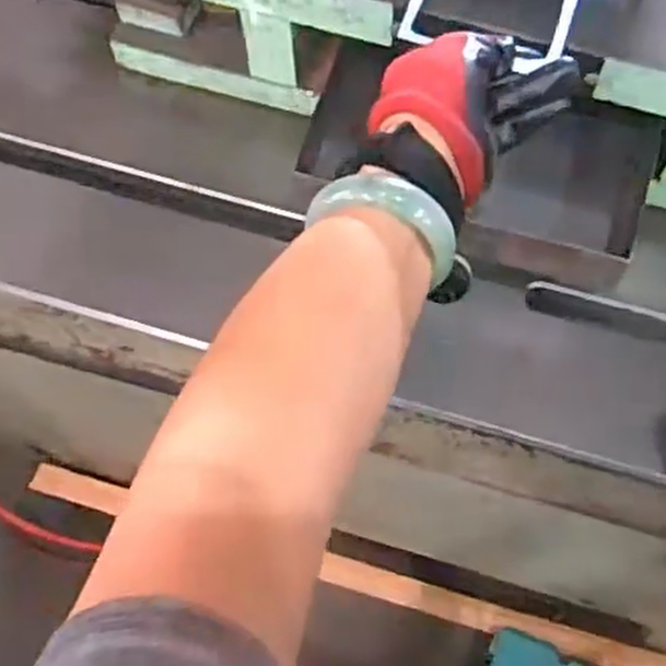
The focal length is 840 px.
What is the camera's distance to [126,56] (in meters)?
0.734

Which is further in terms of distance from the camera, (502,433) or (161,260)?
(161,260)

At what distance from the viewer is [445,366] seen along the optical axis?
66.1 cm

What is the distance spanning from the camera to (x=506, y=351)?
25.54 inches

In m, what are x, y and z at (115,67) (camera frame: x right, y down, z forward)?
(-0.184, -0.226, 0.746)

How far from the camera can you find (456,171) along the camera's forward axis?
42.4 cm

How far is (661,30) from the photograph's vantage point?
0.578 m

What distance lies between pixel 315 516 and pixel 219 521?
4.8cm

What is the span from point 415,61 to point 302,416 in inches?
8.95

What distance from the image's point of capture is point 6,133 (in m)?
0.734

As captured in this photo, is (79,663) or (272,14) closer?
(79,663)

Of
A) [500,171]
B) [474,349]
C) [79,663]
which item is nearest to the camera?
[79,663]

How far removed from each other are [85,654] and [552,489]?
48.0 cm

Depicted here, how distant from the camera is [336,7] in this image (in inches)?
23.78

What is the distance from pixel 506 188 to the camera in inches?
23.17

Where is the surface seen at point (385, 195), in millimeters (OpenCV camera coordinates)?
(26, -66, 407)

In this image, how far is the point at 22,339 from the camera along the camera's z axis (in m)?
0.753

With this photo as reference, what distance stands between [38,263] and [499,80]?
0.371 meters

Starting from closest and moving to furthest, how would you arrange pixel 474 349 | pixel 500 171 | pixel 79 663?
1. pixel 79 663
2. pixel 500 171
3. pixel 474 349

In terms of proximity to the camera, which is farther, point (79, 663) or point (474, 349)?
point (474, 349)

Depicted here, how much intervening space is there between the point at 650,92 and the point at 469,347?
225mm

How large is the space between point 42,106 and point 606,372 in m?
0.526

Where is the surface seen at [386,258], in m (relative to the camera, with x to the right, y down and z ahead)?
(0.025, -0.033, 0.383)
